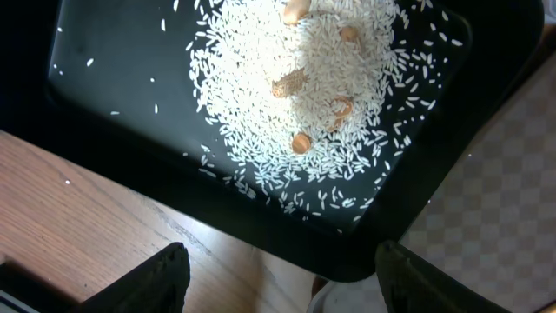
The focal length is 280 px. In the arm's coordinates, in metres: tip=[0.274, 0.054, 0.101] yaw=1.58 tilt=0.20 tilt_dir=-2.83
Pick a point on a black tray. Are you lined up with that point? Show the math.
Black tray: at (61, 127)
Where the gripper would land: (288, 164)
Gap right in the picture ~ -0.156 m
Gap up in the picture ~ 0.025 m
Picture right, in the arm's axes = (cos(yaw), sin(yaw)) = (cos(1.58), sin(1.58)) = (-0.009, 1.000)
Picture up, in the arm's axes = (-sin(yaw), cos(yaw)) = (-1.000, -0.009)
Move = gap right * picture right + gap up * picture up = -0.156 * (-0.009, 1.000) + 0.025 * (-1.000, -0.009) = (-0.024, -0.156) m
Goal = tip + move = (0.274, 0.054) + (-0.024, -0.156) = (0.250, -0.102) m
Distance to move = sqrt((-0.024)**2 + (-0.156)**2) = 0.158 m
Lined up (within 0.02 m)? 0.158 >= 0.02, so no
